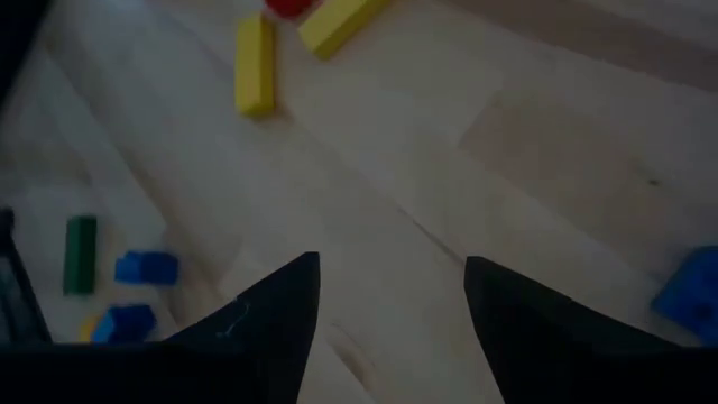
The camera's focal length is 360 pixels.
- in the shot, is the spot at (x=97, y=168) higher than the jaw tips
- Yep.
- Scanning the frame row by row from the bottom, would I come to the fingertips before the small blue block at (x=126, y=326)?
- Nope.
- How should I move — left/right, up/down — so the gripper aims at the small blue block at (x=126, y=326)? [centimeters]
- Translate 19.4 centimetres left and 13.0 centimetres down.
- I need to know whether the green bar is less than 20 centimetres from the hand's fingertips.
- nope
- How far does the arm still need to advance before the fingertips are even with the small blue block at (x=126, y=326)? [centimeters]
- 13.0 centimetres.
